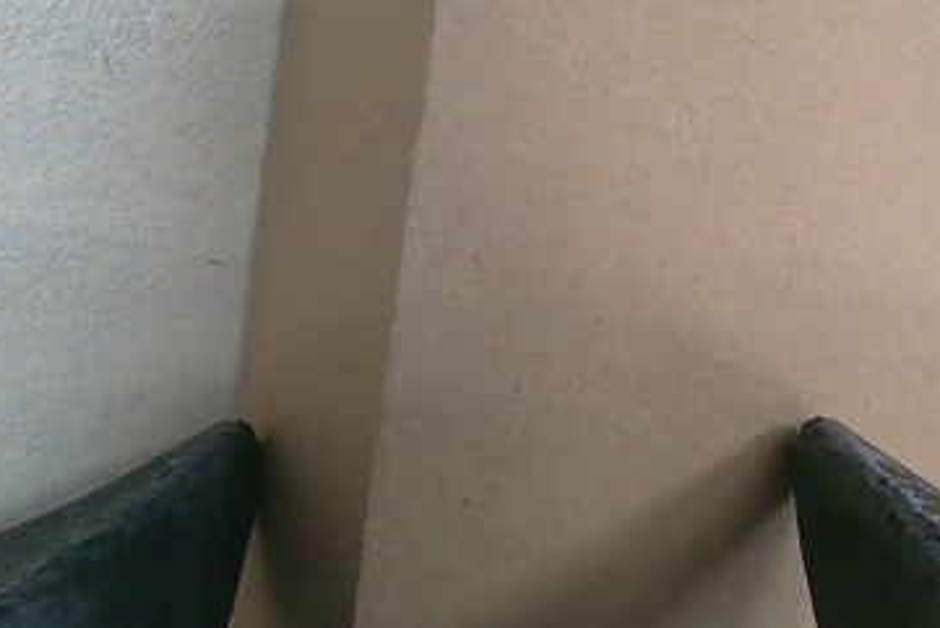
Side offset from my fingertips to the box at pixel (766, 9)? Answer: right by 33 millimetres
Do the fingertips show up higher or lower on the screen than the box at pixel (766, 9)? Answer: lower
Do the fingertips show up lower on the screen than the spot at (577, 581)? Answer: no
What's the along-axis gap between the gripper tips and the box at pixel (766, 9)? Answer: 33 millimetres
